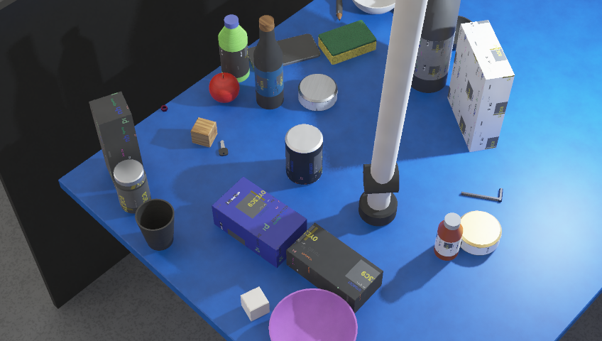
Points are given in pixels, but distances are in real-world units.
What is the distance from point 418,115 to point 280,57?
1.071ft

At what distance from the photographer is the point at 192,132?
6.274 ft

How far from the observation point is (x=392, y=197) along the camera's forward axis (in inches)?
71.24

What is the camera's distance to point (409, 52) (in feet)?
4.466

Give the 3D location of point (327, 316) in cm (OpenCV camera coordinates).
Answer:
(4.8, 26.4, 168.1)

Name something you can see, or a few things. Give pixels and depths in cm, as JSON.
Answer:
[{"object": "box", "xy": [115, 130], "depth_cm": 174.1}, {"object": "cup", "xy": [155, 219], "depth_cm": 178.4}]

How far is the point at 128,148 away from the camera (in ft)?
5.887

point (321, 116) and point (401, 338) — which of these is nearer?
point (401, 338)

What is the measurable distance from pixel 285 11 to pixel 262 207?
3.542ft

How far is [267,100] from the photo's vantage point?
1976mm

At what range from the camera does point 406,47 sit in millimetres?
1347

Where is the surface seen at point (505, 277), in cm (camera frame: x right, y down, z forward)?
(38.4, 20.0, 173.8)

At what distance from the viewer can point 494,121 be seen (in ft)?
6.101

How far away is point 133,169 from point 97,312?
1050mm

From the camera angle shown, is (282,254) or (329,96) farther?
(329,96)

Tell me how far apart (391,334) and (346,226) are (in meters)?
0.246

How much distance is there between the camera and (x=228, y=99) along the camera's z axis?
1.981 m
